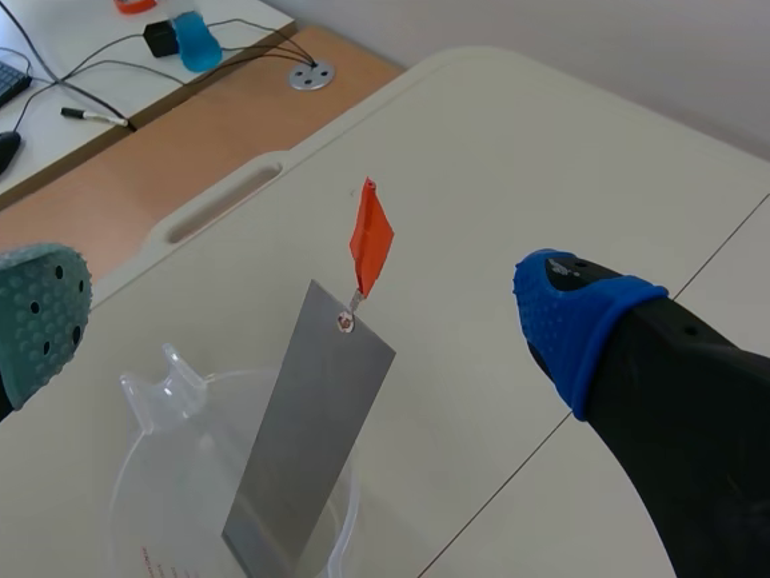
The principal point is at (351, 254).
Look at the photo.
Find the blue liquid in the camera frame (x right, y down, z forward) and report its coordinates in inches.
-9.9, -13.5, 33.9
